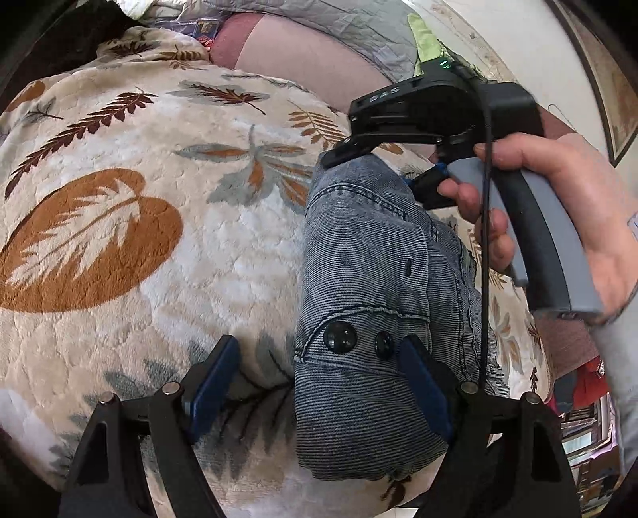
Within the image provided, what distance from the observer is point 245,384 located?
0.108 m

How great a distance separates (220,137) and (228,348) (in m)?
0.212

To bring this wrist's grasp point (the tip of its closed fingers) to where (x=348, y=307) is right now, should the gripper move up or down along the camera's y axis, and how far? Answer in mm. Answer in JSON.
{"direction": "up", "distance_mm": 20}

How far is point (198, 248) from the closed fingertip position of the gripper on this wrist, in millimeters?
88

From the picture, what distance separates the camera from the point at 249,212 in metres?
0.171

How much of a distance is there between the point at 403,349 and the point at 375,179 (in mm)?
113

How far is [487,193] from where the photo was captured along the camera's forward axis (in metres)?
0.110

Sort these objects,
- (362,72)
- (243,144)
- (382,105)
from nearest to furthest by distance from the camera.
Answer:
(382,105), (243,144), (362,72)

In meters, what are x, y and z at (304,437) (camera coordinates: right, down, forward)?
(-0.006, 0.070, 0.087)

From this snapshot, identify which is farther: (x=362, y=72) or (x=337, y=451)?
(x=362, y=72)

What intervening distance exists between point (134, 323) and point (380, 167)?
0.183m

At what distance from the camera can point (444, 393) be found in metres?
0.067

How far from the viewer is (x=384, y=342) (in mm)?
105

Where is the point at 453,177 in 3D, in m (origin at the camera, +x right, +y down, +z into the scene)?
(0.094, -0.067, 0.142)

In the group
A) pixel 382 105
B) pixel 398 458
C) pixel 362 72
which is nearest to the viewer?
pixel 398 458

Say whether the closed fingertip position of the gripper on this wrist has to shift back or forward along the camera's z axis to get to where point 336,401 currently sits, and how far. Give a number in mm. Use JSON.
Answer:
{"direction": "back", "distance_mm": 40}

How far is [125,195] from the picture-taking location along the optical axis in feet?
0.401

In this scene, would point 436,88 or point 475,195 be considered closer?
point 436,88

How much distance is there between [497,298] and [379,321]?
35.1 centimetres

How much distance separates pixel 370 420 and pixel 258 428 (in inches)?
2.13

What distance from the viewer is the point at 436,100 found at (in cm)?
10.5

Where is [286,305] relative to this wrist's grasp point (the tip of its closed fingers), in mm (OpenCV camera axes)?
(-18, -16, 14)

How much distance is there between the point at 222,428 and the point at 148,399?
4.3cm

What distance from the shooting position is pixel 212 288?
12.6 centimetres

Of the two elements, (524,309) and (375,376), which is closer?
(375,376)

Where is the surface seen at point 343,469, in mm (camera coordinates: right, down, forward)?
(10, 80, 76)

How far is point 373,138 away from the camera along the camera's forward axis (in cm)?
14.7
